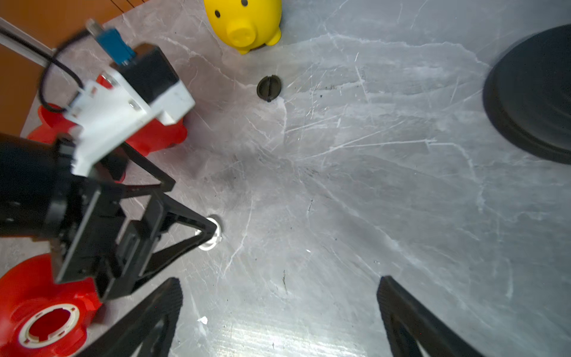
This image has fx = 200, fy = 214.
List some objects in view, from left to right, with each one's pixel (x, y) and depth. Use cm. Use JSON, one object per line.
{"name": "yellow piggy bank", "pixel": [245, 26], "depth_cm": 24.0}
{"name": "black plastic cap", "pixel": [269, 88], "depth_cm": 27.4}

